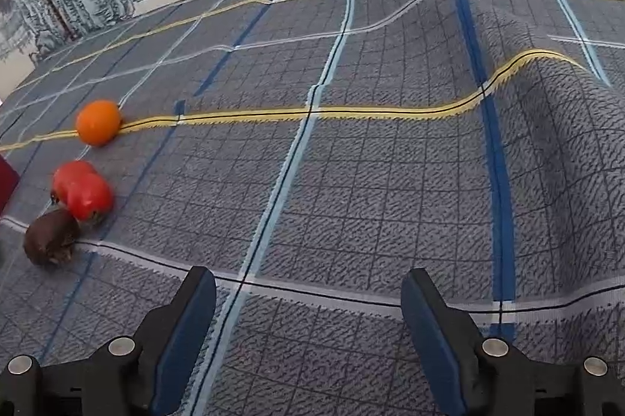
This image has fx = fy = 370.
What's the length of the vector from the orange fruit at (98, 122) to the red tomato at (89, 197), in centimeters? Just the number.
9.2
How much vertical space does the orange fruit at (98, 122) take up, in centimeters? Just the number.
3.0
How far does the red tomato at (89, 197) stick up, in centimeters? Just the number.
2.4
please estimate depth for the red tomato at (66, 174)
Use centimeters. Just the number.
21.3
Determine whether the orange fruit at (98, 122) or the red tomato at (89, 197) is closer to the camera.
red tomato
